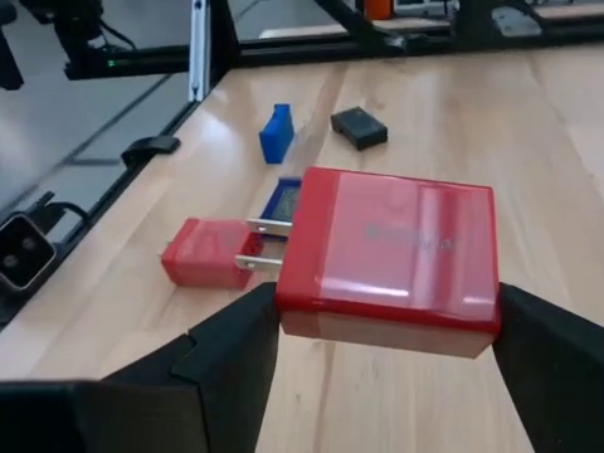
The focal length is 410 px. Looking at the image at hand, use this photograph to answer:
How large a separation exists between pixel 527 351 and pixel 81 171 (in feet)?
8.240

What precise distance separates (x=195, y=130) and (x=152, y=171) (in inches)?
3.39

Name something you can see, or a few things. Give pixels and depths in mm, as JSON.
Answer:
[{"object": "red plug", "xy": [394, 256], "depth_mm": 101}]

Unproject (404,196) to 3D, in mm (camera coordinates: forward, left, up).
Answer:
(110, -28, 8)

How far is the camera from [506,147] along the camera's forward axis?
357mm

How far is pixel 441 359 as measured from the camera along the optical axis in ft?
0.714

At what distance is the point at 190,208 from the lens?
37.1 cm

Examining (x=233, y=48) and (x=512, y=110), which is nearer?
(x=512, y=110)

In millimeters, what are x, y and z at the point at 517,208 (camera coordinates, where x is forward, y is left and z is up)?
(295, -165, 14)

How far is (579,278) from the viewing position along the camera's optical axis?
23.8 cm

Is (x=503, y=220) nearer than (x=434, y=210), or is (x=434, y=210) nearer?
(x=434, y=210)

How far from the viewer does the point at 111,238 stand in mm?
358

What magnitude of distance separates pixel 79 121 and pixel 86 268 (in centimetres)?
284.9

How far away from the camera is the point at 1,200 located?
7.092ft

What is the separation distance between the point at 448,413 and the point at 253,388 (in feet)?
0.501

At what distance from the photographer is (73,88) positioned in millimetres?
3284

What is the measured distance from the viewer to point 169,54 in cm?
66.5

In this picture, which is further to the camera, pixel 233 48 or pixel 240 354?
pixel 233 48
